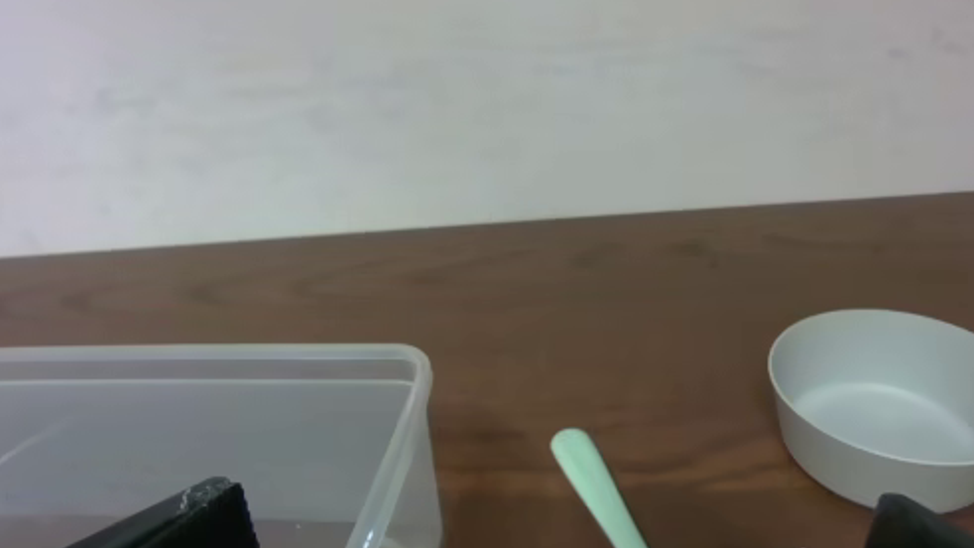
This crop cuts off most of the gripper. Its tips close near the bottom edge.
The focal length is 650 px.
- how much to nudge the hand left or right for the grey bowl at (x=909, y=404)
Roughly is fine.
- Roughly 20 cm right for the grey bowl.
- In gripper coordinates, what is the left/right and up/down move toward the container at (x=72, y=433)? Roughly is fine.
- It's 23 cm left and 11 cm down.
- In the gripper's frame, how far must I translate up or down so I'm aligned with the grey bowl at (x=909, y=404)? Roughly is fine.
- Go 12 cm down.
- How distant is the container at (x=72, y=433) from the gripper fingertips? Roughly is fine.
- Looks like 31 cm.
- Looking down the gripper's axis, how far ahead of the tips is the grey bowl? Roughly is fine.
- Something like 23 cm.
